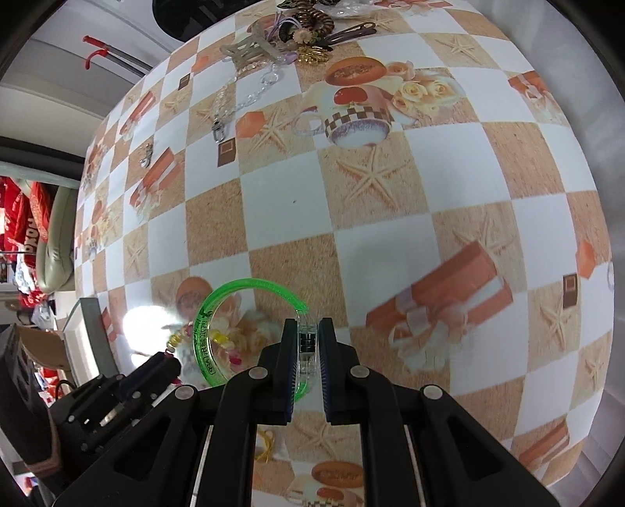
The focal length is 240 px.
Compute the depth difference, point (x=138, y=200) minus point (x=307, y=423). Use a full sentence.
Point (x=138, y=200) sits deeper in the scene than point (x=307, y=423), by 7.5 cm.

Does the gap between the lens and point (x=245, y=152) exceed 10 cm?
yep

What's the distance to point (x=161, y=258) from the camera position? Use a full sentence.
The range from the camera to point (x=161, y=258) is 21.5 cm.

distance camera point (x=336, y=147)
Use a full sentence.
From where the picture was taken, point (x=336, y=147) is about 15.9 cm away.

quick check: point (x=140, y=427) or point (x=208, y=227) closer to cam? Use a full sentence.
Between point (x=140, y=427) and point (x=208, y=227), the one closer to the camera is point (x=140, y=427).

